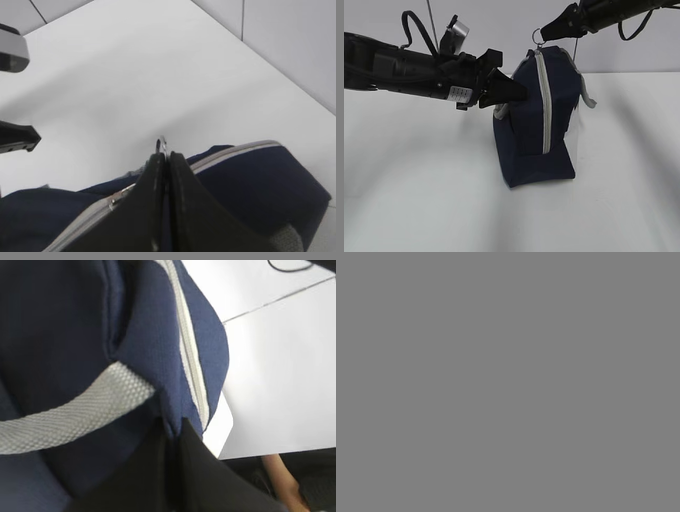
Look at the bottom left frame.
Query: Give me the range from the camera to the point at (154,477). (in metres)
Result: ~0.074 m
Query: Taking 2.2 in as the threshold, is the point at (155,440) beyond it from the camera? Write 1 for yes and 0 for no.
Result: 1
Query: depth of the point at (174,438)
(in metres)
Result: ~0.103 m
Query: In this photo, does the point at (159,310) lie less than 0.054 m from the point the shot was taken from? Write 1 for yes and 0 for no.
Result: 0
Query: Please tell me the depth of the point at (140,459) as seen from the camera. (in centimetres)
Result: ~8.5 cm
